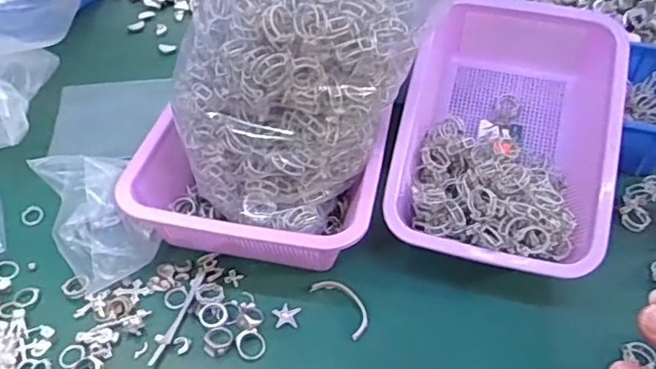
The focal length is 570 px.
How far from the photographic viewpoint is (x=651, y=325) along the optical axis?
0.803ft

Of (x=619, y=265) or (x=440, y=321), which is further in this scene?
(x=619, y=265)

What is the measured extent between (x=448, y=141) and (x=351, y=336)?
21.7cm

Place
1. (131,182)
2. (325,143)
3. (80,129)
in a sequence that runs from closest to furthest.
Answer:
(325,143) → (131,182) → (80,129)

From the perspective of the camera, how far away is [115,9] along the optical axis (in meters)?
0.88

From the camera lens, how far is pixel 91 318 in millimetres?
492

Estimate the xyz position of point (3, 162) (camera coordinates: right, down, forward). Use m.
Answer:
(-0.361, -0.024, 0.636)

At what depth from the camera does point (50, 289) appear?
51.7 cm

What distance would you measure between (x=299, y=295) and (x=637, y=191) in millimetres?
382

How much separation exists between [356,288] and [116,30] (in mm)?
564

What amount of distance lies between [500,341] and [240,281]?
238 mm

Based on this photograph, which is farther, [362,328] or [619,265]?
[619,265]

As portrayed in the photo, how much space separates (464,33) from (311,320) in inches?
13.46

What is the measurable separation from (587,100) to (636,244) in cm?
15.4

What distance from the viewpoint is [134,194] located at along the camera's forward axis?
0.51m

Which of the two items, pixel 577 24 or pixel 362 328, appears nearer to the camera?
pixel 362 328

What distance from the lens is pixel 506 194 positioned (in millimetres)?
516

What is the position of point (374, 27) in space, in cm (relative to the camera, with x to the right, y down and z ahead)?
(3.4, -11.7, 42.5)

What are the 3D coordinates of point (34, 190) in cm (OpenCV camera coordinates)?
(-31.3, 0.7, 60.9)

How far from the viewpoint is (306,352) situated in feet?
1.57

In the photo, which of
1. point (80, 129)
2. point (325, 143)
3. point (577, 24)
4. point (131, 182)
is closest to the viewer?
point (325, 143)

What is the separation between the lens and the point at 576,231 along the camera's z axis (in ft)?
1.69

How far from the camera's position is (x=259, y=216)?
19.69 inches
